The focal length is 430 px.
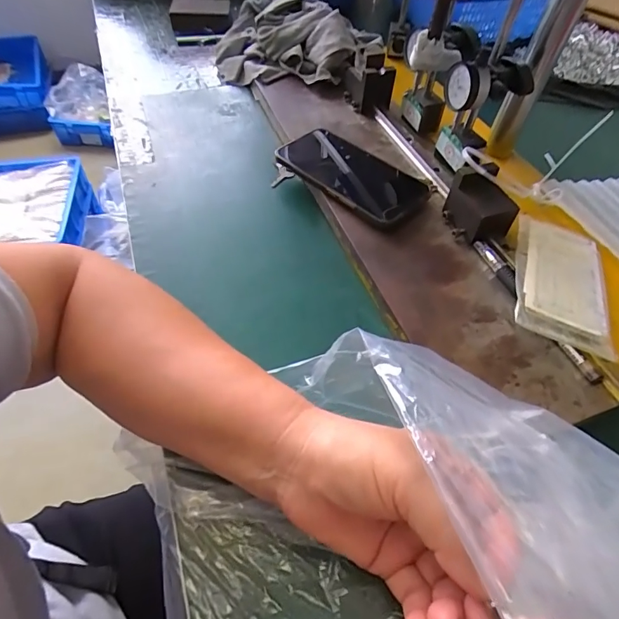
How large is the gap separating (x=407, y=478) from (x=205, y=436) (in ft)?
0.380

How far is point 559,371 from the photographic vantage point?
320mm

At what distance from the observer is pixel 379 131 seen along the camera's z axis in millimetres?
507

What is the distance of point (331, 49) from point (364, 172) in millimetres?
189

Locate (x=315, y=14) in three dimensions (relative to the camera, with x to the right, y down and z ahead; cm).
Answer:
(0.8, -41.4, 58.4)

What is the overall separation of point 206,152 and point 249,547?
431 millimetres

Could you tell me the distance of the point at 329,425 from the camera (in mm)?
235

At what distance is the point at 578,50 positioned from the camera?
2.148 feet

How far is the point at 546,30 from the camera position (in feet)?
1.265

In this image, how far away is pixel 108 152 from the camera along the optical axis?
1785 millimetres

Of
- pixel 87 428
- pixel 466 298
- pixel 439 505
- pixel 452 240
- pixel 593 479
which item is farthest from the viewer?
pixel 87 428

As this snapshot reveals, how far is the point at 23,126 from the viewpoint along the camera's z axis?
1.939 metres

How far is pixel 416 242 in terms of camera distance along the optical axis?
395 mm

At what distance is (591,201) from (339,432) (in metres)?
0.393

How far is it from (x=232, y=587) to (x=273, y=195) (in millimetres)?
358

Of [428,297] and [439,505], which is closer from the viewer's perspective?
[439,505]

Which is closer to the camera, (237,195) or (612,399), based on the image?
(612,399)

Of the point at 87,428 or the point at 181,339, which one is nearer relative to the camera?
the point at 181,339

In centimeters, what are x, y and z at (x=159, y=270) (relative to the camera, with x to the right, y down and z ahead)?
(-14.1, -3.8, 40.3)

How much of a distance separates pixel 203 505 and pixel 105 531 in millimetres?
255

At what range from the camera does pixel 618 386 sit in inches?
11.93

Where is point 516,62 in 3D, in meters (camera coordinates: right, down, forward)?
(0.197, -0.235, 0.397)

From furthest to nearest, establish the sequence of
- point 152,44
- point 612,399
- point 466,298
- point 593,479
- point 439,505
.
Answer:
point 152,44 > point 466,298 > point 612,399 > point 593,479 > point 439,505
